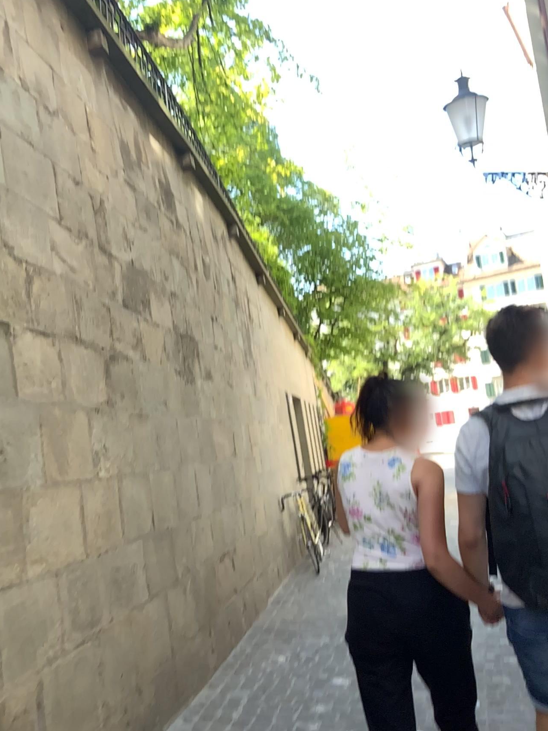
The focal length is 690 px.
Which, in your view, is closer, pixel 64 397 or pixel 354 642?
pixel 354 642

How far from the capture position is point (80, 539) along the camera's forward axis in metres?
3.17

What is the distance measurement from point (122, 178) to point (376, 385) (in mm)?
2903

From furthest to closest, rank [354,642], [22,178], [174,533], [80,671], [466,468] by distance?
1. [174,533]
2. [22,178]
3. [80,671]
4. [354,642]
5. [466,468]

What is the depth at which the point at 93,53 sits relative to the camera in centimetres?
460

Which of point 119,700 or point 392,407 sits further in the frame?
point 119,700

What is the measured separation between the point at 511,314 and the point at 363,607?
103 centimetres

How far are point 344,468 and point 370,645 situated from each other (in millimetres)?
558

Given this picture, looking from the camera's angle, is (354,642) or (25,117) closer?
(354,642)

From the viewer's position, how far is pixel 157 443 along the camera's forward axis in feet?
14.2

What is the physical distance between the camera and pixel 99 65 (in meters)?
4.67

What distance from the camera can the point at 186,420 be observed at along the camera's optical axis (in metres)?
4.99

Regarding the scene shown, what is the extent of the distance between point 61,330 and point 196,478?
1.99m

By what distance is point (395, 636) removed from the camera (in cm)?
217

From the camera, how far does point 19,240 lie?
3.03 m

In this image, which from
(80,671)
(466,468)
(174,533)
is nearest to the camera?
(466,468)

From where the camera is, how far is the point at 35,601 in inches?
107

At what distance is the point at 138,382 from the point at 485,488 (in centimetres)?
265

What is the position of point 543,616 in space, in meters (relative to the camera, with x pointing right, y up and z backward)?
(0.71, -0.66, -1.83)

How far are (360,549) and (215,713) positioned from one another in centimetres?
219

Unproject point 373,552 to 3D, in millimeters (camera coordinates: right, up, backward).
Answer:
(324, -609, -2273)

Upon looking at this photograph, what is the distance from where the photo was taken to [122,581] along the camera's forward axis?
3538mm

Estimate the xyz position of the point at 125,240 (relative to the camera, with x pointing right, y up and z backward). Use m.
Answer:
(-0.94, 0.80, -4.38)
